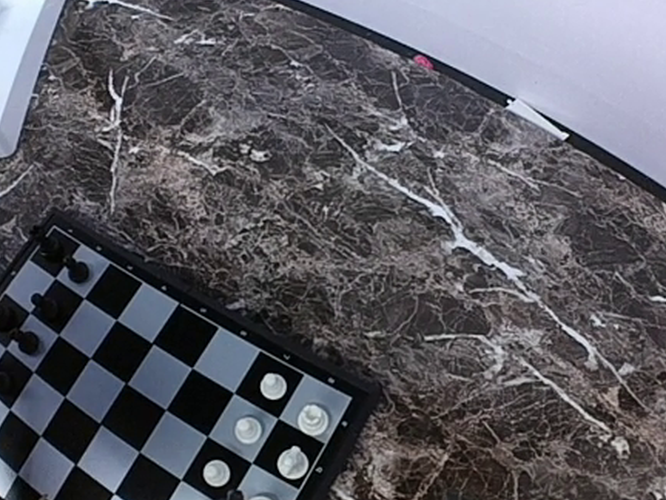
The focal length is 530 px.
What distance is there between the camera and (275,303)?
14.07 inches

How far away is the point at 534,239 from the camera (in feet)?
1.251

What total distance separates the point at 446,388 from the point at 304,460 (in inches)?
4.10

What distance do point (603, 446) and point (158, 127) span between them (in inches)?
16.83

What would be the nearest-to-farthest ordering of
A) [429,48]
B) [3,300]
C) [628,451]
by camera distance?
[628,451]
[3,300]
[429,48]

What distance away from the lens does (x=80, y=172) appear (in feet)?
1.346

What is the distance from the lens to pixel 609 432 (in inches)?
12.30

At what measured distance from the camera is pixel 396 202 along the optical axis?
15.56 inches

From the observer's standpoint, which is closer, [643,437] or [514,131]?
[643,437]

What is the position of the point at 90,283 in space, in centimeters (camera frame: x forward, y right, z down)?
(34.5, -17.1, 2.3)

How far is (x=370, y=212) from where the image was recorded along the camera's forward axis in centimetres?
39.1

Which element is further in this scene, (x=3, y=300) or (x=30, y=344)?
(x=3, y=300)

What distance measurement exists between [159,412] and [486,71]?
1.330 ft

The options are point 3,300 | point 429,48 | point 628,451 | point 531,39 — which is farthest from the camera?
point 429,48

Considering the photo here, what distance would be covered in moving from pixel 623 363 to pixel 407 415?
16.4cm

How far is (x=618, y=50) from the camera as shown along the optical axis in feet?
1.195

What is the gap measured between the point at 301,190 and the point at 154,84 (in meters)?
0.187

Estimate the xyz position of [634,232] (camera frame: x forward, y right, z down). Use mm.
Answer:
(385, 246, -15)

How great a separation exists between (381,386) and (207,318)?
0.396ft

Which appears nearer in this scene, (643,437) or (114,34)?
(643,437)

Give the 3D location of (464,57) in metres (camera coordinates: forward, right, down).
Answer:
(0.474, 0.126, -0.184)

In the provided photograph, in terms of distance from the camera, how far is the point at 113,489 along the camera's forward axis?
0.281 metres

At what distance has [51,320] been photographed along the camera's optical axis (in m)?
0.331
